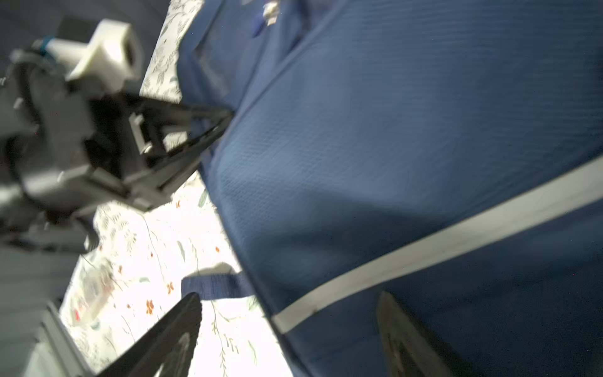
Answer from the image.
What's the spacing between the jaw tips and the blue fabric at (225, 286)? 167 mm
